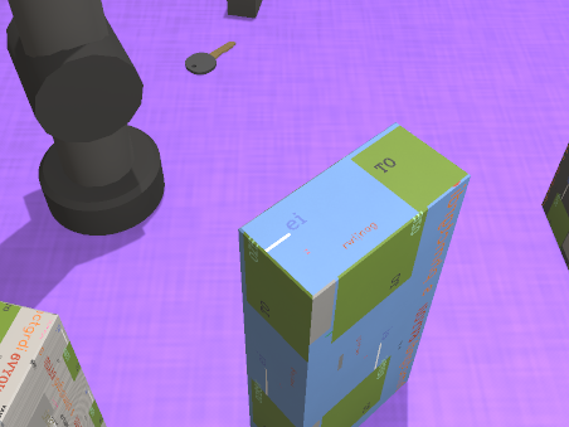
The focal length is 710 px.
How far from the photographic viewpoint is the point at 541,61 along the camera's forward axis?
621 millimetres

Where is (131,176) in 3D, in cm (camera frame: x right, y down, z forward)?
(-10.4, -2.5, 48.4)

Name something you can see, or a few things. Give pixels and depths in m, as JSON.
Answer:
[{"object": "box", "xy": [343, 291], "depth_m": 0.266}]

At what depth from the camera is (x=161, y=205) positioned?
1.685ft

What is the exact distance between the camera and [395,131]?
301 millimetres

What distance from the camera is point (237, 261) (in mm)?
484

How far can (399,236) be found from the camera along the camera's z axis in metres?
0.272

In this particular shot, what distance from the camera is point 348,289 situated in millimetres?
268

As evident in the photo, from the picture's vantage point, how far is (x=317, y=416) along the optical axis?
342mm

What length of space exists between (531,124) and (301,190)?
35.5cm

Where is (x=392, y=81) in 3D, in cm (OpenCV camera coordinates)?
(9.2, -11.3, 60.2)

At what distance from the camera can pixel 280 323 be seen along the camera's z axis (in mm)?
287
